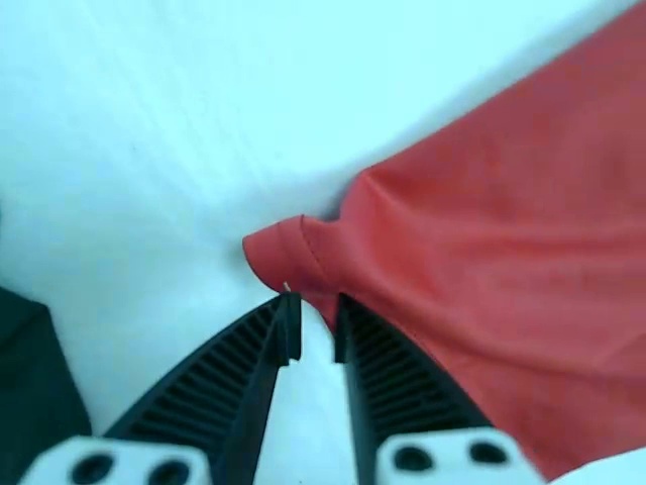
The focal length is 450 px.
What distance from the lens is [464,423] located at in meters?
0.08

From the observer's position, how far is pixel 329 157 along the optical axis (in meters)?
0.14

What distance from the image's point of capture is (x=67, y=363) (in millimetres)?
165

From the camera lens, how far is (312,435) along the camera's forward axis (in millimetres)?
187

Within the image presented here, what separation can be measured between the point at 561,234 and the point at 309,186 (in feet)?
0.26

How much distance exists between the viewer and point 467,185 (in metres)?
0.13

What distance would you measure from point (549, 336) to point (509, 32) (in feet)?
0.32

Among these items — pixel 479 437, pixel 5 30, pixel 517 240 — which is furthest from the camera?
pixel 517 240

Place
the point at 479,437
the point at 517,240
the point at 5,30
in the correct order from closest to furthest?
the point at 479,437 < the point at 5,30 < the point at 517,240

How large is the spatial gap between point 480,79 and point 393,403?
91mm

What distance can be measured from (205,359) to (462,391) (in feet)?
0.18

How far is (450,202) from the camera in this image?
137 millimetres

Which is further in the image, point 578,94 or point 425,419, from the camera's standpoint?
point 578,94

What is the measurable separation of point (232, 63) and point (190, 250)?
0.193ft

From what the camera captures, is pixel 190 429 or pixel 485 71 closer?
pixel 190 429

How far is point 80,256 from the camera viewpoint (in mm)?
146

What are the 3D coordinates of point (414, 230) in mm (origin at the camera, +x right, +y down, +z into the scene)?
(28, -4, 139)

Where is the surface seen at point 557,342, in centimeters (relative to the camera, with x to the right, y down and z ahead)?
(8.0, 3.3, 15.5)

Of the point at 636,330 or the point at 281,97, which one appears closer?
the point at 281,97

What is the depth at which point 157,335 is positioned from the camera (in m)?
0.16

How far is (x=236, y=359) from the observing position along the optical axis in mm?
102

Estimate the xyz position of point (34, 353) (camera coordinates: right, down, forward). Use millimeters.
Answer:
(-94, 36, 150)

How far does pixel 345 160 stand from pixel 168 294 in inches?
2.93
